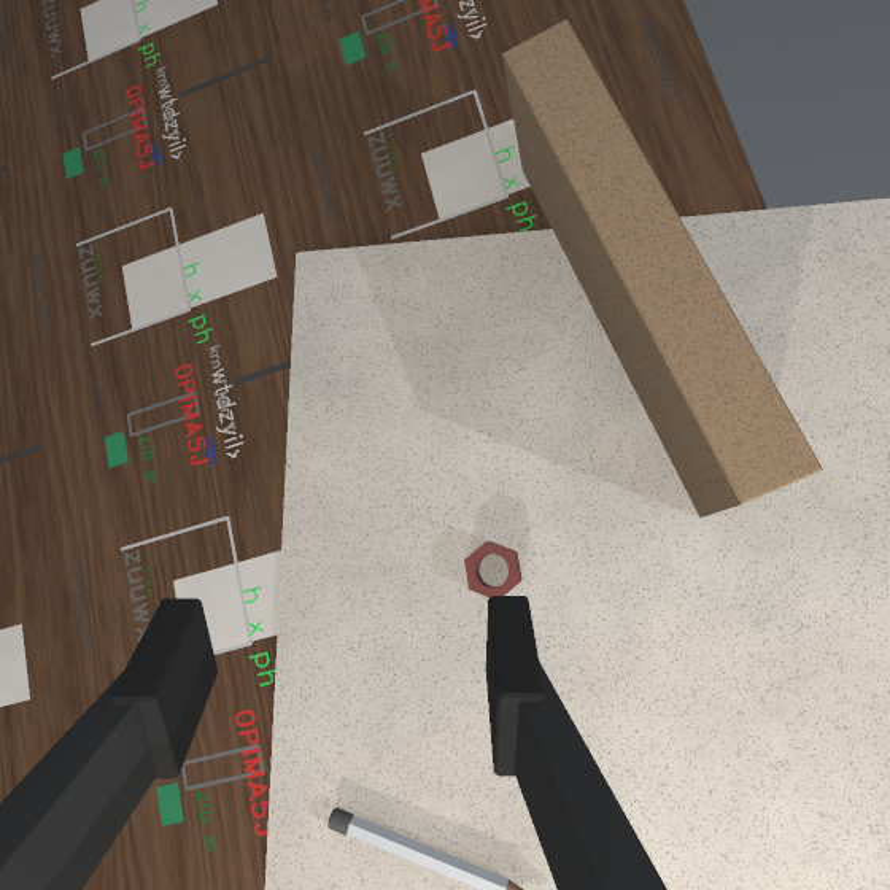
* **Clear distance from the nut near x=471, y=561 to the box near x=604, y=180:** 89 millimeters
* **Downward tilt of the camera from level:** 75 deg
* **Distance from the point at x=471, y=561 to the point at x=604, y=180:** 184 millimeters
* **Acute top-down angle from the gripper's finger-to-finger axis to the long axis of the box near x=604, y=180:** 67 deg
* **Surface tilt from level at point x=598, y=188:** 0 deg
